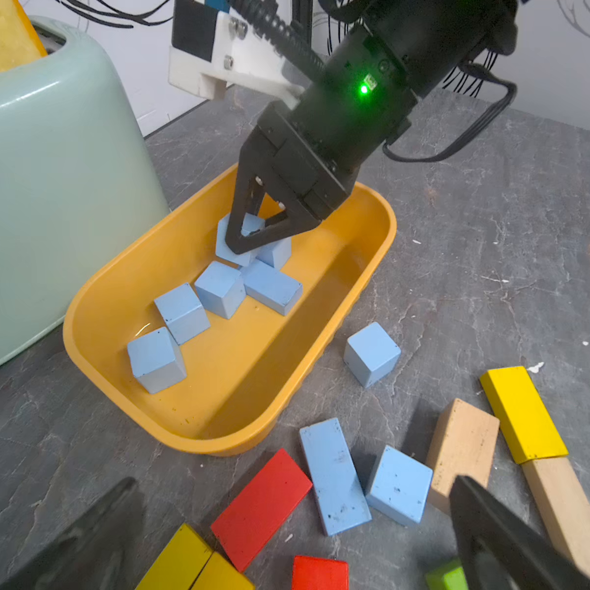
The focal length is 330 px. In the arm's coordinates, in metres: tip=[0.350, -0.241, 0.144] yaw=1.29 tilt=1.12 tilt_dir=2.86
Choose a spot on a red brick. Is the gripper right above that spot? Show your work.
Red brick: at (259, 505)
Going straight down, the gripper lands at: (295, 526)
Offset right in the image ≈ -0.022 m
Offset up in the image ≈ 0.009 m
Image right, in the arm's axes = (cos(yaw), sin(yaw)) = (cos(1.29), sin(1.29)) = (0.277, 0.961)
Image up, in the arm's axes = (-sin(yaw), cos(yaw)) = (-0.961, 0.277)
Move = offset right × image right + offset up × image up = -0.022 × (0.277, 0.961) + 0.009 × (-0.961, 0.277) = (-0.015, -0.019) m
Target = tip + move = (0.350, -0.241) + (-0.015, -0.019) = (0.335, -0.260) m
Length of the move = √((-0.015)² + (-0.019)²) = 0.024 m
Lined up (within 0.02 m)? 0.024 ≥ 0.02, so no
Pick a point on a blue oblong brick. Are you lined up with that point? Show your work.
Blue oblong brick: at (335, 474)
Going straight down, the gripper lands at: (295, 526)
Offset right in the image ≈ 0.025 m
Offset up in the image ≈ 0.025 m
Image right, in the arm's axes = (cos(yaw), sin(yaw)) = (cos(1.29), sin(1.29)) = (0.277, 0.961)
Image up, in the arm's axes = (-sin(yaw), cos(yaw)) = (-0.961, 0.277)
Move = offset right × image right + offset up × image up = 0.025 × (0.277, 0.961) + 0.025 × (-0.961, 0.277) = (-0.017, 0.031) m
Target = tip + move = (0.350, -0.241) + (-0.017, 0.031) = (0.333, -0.210) m
Length of the move = √((-0.017)² + 0.031²) = 0.035 m
Lined up (within 0.02 m)? 0.035 ≥ 0.02, so no
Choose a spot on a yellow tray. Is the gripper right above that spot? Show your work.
Yellow tray: at (230, 445)
Going straight down, the gripper lands at: (295, 526)
Offset right in the image ≈ -0.034 m
Offset up in the image ≈ 0.029 m
Image right, in the arm's axes = (cos(yaw), sin(yaw)) = (cos(1.29), sin(1.29)) = (0.277, 0.961)
Image up, in the arm's axes = (-sin(yaw), cos(yaw)) = (-0.961, 0.277)
Move = offset right × image right + offset up × image up = -0.034 × (0.277, 0.961) + 0.029 × (-0.961, 0.277) = (-0.037, -0.025) m
Target = tip + move = (0.350, -0.241) + (-0.037, -0.025) = (0.313, -0.266) m
Length of the move = √((-0.037)² + (-0.025)²) = 0.045 m
Lined up (within 0.02 m)? 0.045 ≥ 0.02, so no
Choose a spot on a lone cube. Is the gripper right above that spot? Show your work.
Lone cube: at (372, 352)
Going straight down, the gripper lands at: (295, 526)
Offset right in the image ≈ 0.056 m
Offset up in the image ≈ 0.099 m
Image right, in the arm's axes = (cos(yaw), sin(yaw)) = (cos(1.29), sin(1.29)) = (0.277, 0.961)
Image up, in the arm's axes = (-sin(yaw), cos(yaw)) = (-0.961, 0.277)
Move = offset right × image right + offset up × image up = 0.056 × (0.277, 0.961) + 0.099 × (-0.961, 0.277) = (-0.080, 0.081) m
Target = tip + move = (0.350, -0.241) + (-0.080, 0.081) = (0.270, -0.160) m
Length of the move = √((-0.080)² + 0.081²) = 0.114 m
Lined up (within 0.02 m)? 0.114 ≥ 0.02, so no
